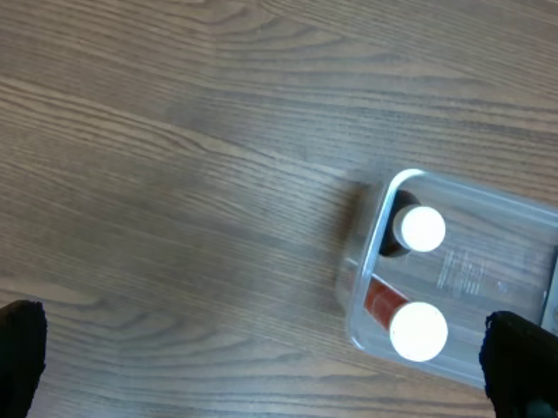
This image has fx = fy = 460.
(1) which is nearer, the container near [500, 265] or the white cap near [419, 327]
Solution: The white cap.
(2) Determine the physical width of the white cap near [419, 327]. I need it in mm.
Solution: Approx. 34 mm.
